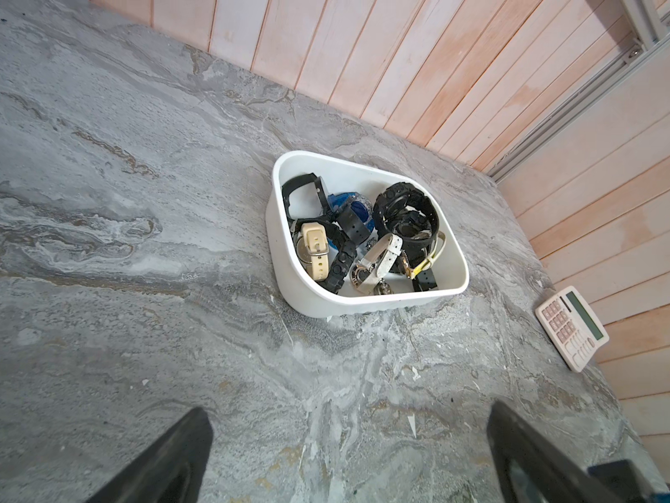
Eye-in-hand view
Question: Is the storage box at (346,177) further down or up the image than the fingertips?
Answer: up

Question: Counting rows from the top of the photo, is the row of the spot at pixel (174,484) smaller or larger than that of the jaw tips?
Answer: larger

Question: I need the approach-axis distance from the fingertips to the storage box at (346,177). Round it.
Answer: approximately 27 centimetres

